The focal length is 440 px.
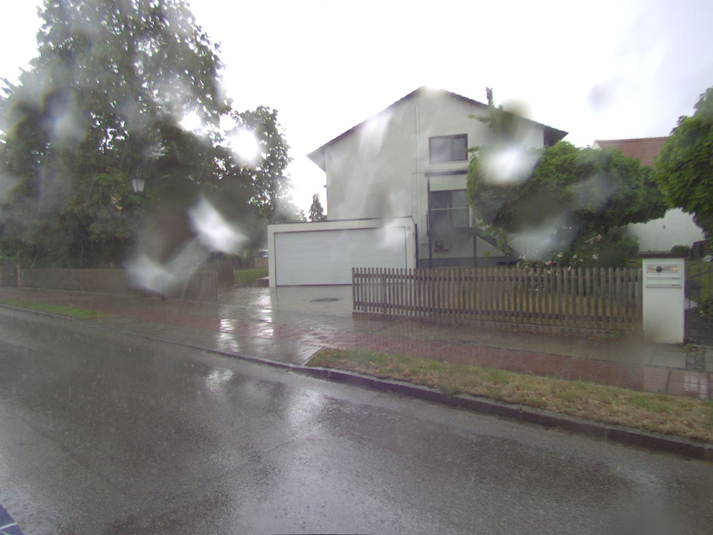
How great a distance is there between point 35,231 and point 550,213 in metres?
21.7

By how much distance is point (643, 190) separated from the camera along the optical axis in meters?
11.7

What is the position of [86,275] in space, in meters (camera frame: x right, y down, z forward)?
(-12.15, 0.36, 19.17)

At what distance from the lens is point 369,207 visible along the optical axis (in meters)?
23.9

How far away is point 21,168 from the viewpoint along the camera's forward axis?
66.8 feet

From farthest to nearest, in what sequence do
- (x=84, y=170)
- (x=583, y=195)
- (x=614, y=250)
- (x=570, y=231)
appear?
(x=84, y=170) → (x=614, y=250) → (x=570, y=231) → (x=583, y=195)

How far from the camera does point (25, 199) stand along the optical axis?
21044 mm

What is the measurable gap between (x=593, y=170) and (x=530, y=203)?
58.5 inches

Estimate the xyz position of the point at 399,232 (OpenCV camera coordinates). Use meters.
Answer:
(1.70, -1.33, 17.79)

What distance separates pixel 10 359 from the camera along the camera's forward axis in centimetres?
694

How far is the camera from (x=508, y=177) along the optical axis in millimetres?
11523

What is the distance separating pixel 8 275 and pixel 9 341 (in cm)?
2268

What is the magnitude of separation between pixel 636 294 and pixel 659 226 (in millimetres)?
25429

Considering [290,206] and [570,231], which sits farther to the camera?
[290,206]

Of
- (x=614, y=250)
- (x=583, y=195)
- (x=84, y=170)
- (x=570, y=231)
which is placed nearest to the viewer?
(x=583, y=195)

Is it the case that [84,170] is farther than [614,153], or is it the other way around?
[84,170]

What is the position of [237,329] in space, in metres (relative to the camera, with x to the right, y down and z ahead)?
(-2.58, 1.30, 9.49)

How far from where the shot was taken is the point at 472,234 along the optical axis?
908 inches

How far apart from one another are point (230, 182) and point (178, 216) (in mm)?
3928

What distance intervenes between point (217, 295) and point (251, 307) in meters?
1.39

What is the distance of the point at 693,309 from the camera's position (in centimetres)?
687

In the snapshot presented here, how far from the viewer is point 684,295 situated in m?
6.91

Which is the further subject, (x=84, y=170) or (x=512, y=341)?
(x=84, y=170)
